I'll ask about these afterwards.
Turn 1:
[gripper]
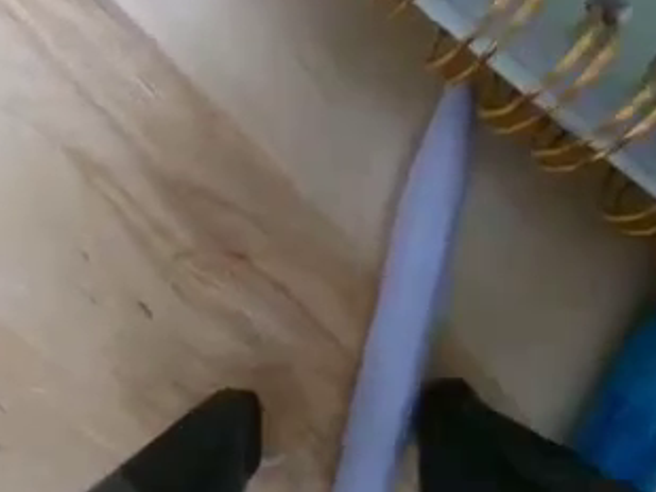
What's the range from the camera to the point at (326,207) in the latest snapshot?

102 millimeters from the camera.

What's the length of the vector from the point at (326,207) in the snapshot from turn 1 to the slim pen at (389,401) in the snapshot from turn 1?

I'd say 30 millimeters.

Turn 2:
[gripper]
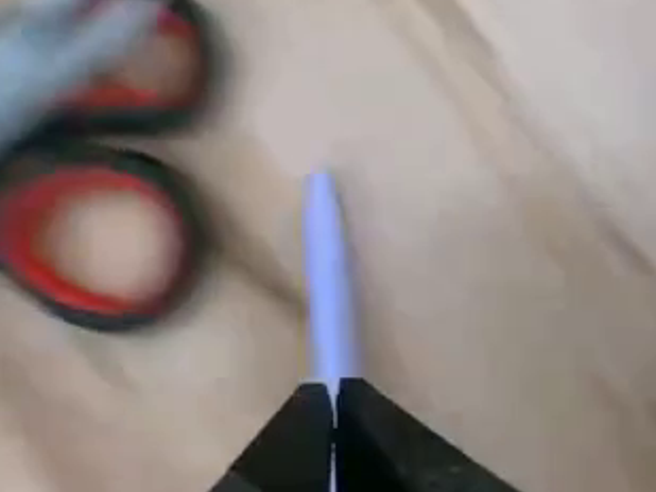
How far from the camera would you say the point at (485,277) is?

Maybe 133 millimeters.

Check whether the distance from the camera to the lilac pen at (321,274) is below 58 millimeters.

No

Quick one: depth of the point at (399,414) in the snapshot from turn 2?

91 millimeters from the camera.

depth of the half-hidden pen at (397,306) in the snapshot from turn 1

100 millimeters, roughly.

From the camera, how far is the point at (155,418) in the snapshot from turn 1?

It's 103 millimeters away.

